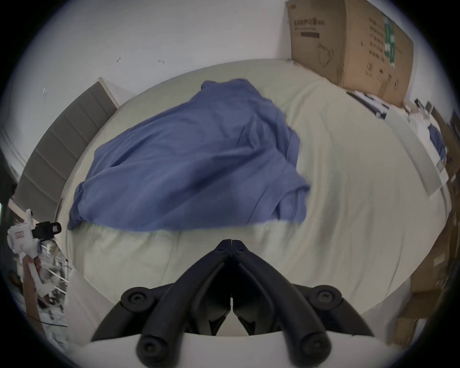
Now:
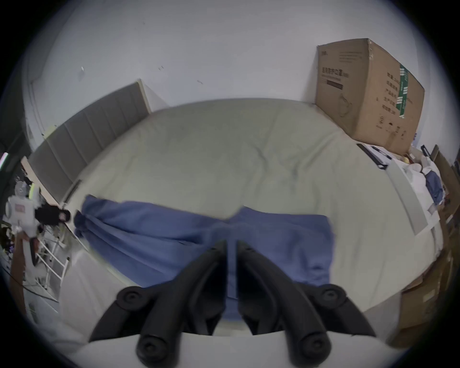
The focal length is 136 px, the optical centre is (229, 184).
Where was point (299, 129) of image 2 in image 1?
[275, 82]
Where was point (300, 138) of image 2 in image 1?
[276, 90]
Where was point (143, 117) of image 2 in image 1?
[112, 114]
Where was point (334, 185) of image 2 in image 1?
[329, 138]
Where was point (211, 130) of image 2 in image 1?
[172, 104]
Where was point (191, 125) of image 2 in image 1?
[153, 106]
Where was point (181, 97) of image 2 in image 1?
[145, 82]
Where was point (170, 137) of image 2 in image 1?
[131, 125]
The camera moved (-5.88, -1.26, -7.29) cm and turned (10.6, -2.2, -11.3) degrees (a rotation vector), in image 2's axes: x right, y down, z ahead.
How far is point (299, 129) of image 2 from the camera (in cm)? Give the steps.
Match in image 1: (275, 82)
Lens distortion: too large to triangulate
Depth ~ 47.7 cm
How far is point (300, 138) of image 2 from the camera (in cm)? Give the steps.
Match in image 1: (276, 90)
Lens distortion: too large to triangulate
Depth ~ 42.7 cm
